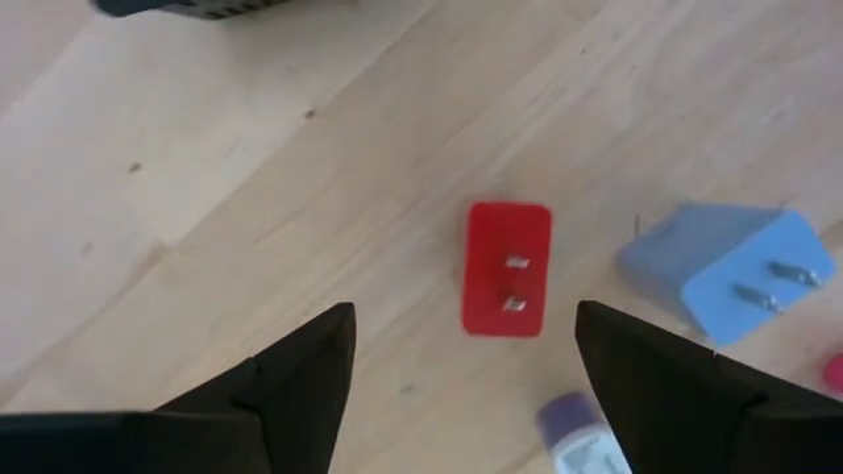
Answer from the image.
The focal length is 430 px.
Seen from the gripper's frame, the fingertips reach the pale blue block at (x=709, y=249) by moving 88 millimeters right, 2 millimeters up and 41 millimeters forward.
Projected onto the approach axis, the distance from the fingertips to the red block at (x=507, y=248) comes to 31 millimeters.
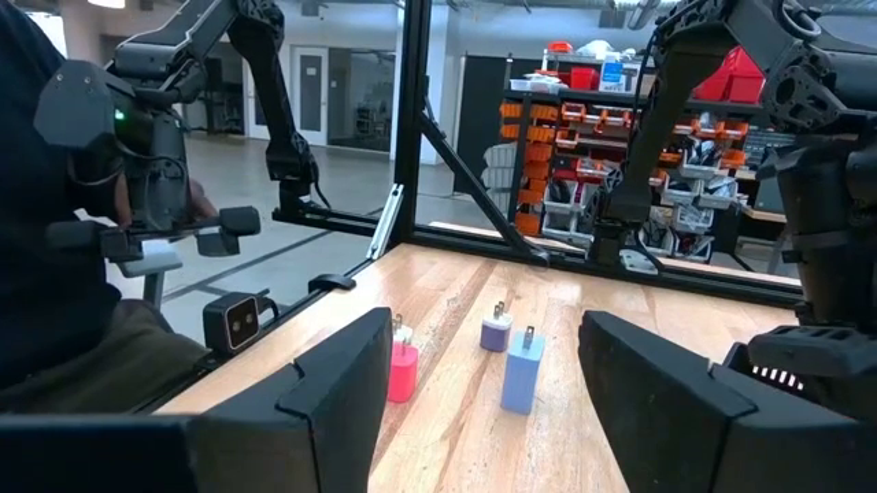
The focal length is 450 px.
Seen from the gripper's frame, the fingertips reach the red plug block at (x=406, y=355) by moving 40 millimeters left, 170 millimeters down and 237 millimeters forward.
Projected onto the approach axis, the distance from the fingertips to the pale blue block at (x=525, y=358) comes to 222 millimeters.
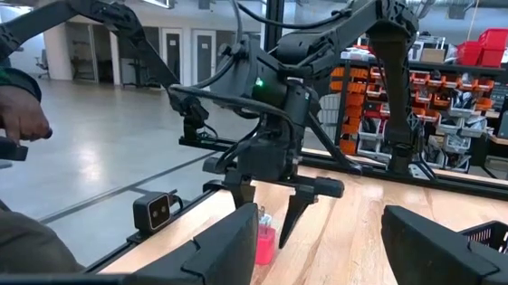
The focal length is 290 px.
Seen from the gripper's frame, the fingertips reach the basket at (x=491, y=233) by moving 293 millimeters right, 196 millimeters down and 277 millimeters forward.
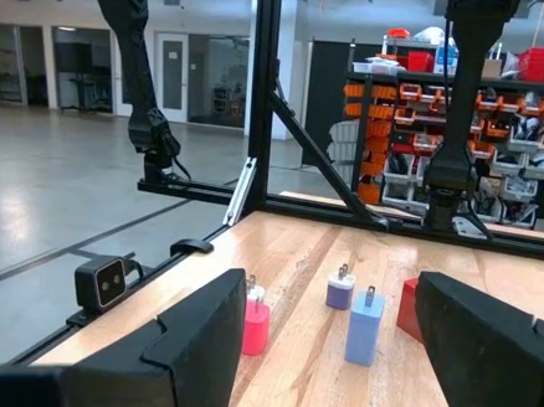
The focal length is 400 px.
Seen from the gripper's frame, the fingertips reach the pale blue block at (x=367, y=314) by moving 61 millimeters right, 162 millimeters down and 222 millimeters forward.
